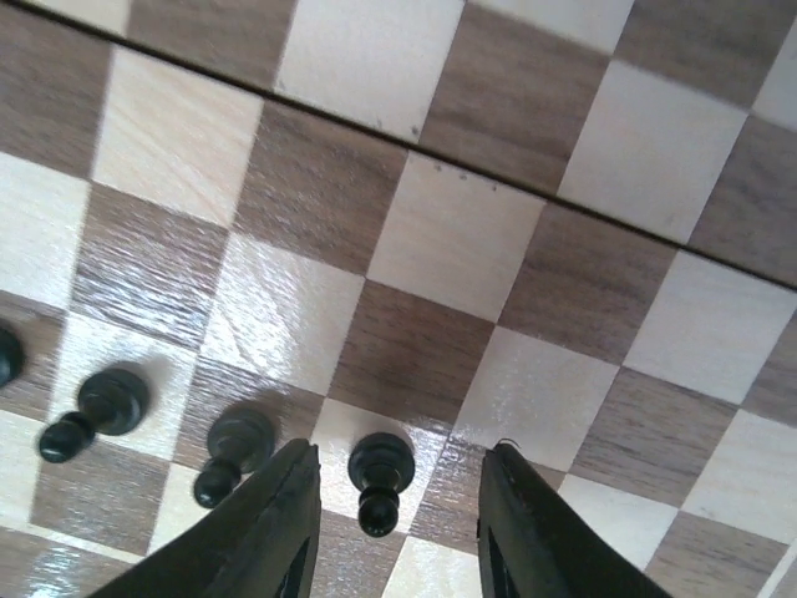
whats the distance gripper tips -> the black pawn seen at (380, 461)
Answer: 1.6 cm
